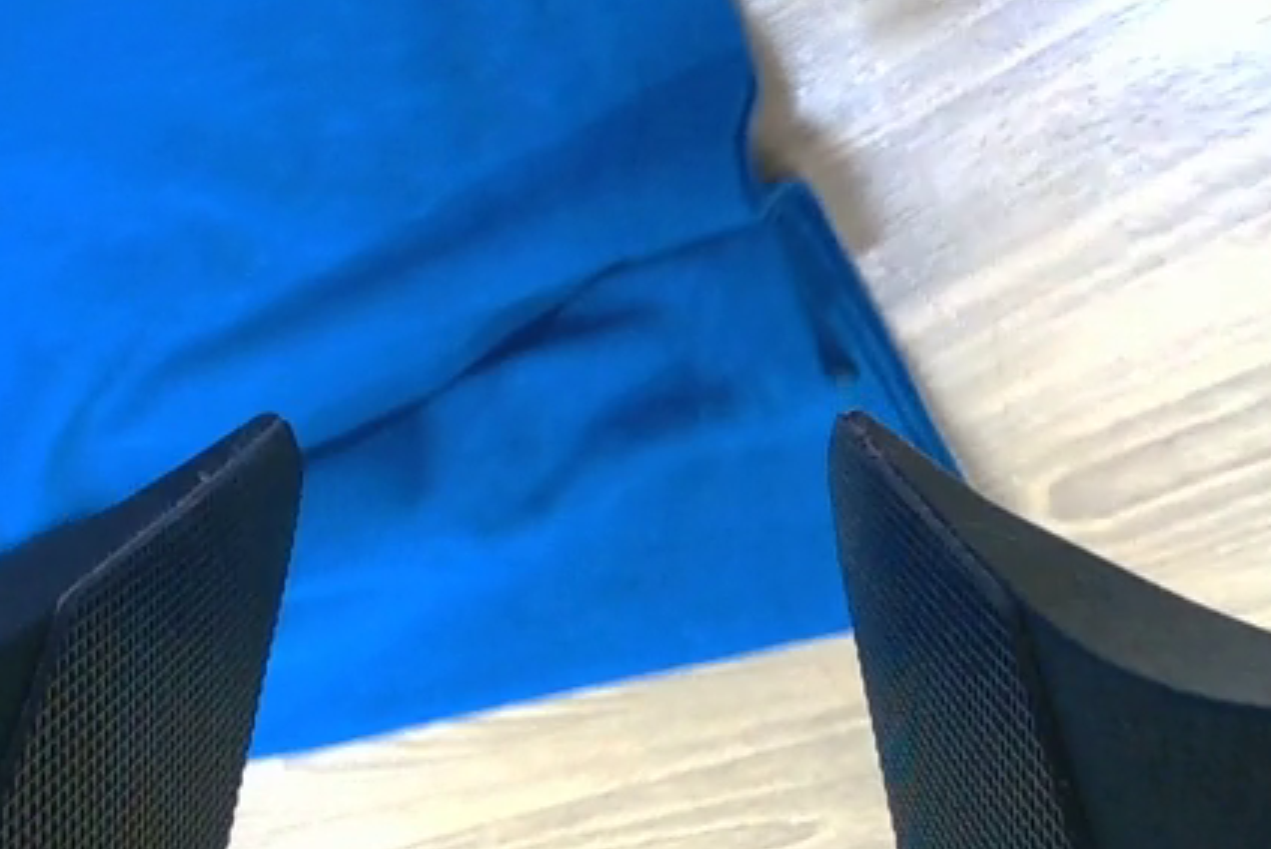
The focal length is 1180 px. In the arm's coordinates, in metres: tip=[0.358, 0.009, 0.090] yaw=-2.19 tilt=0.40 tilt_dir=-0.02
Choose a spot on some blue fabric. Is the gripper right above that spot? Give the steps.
Blue fabric: at (187, 10)
Where the gripper would land: (663, 184)
Gap right in the image ~ -0.088 m
Gap up in the image ~ 0.027 m
Image right, in the arm's axes = (cos(yaw), sin(yaw)) = (cos(-2.19), sin(-2.19)) = (-0.580, -0.814)
Image up, in the arm's axes = (-sin(yaw), cos(yaw)) = (0.814, -0.580)
Move = gap right * image right + gap up * image up = -0.088 * (-0.580, -0.814) + 0.027 * (0.814, -0.580) = (0.073, 0.056) m
Target = tip + move = (0.358, 0.009) + (0.073, 0.056) = (0.431, 0.065) m
Distance to move = sqrt(0.073**2 + 0.056**2) = 0.092 m
Lined up (within 0.02 m)? 0.092 >= 0.02, so no
